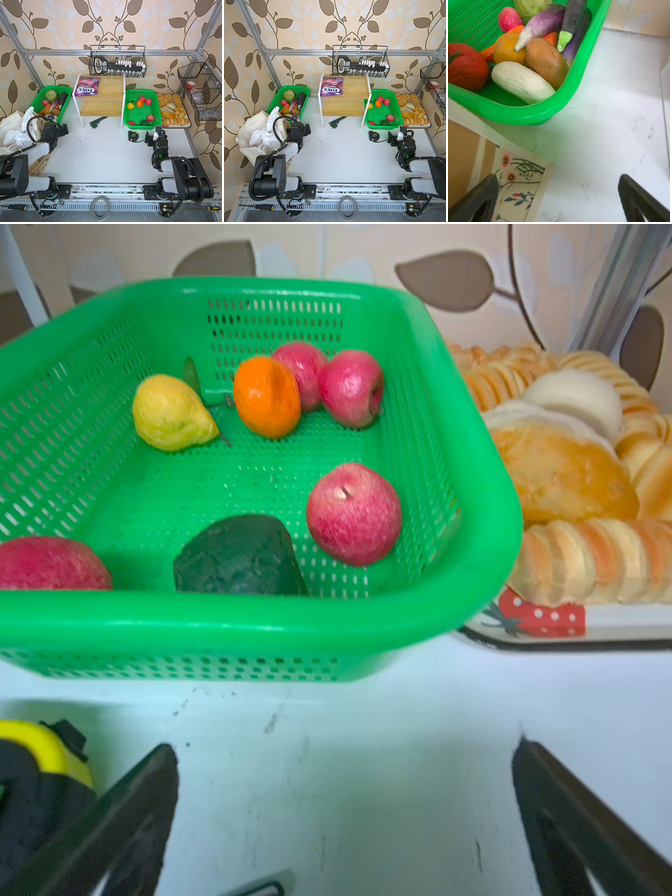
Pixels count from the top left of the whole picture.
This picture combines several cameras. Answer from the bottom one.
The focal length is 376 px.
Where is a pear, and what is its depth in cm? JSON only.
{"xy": [172, 410], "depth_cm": 29.1}
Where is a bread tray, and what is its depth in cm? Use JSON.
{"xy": [667, 625], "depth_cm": 21.3}
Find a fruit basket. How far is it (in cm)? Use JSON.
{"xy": [143, 625], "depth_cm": 10.0}
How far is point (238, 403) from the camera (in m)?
0.313
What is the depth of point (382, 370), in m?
0.331
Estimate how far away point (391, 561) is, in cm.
23.1
